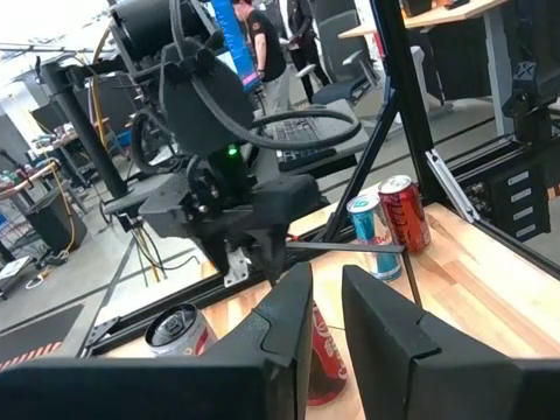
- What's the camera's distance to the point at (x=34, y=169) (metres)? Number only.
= 4.60
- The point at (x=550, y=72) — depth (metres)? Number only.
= 0.66
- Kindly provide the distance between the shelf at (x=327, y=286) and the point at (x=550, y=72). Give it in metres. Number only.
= 0.56
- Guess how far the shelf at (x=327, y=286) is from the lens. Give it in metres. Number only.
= 0.64
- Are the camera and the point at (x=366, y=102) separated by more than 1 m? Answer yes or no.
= Yes.
